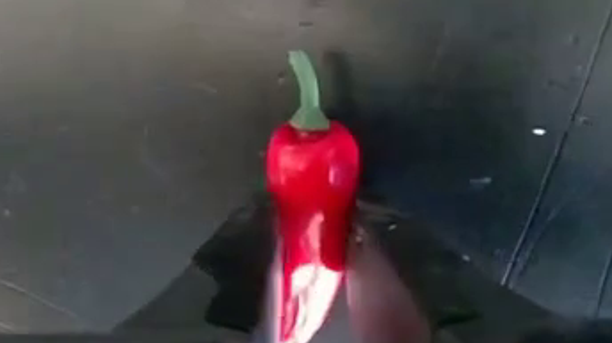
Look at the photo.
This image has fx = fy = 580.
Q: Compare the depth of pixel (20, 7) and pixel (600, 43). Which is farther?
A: Pixel (20, 7).
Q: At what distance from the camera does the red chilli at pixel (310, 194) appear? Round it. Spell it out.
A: Ten centimetres.
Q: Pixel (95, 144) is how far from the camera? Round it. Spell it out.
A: Twelve centimetres.
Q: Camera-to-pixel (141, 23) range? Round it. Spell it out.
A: Eleven centimetres.
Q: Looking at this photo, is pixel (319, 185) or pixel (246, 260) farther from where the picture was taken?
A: Pixel (319, 185).
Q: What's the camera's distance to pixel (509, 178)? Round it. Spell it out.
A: Ten centimetres.
